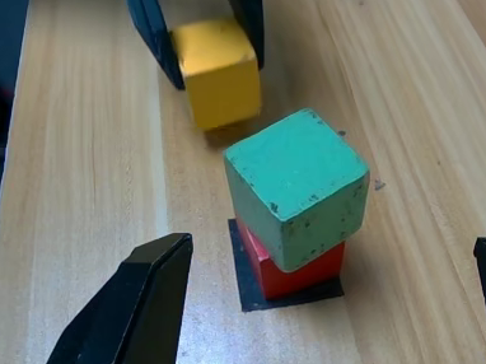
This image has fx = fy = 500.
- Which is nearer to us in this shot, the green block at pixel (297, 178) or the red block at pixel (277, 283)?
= green block
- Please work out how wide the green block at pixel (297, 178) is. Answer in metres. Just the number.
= 0.055
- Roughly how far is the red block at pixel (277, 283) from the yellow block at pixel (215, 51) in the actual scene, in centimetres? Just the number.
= 13.0
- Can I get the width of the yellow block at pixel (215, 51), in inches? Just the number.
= 1.5
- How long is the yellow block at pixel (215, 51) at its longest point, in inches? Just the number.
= 2.3
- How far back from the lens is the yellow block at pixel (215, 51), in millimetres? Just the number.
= 268
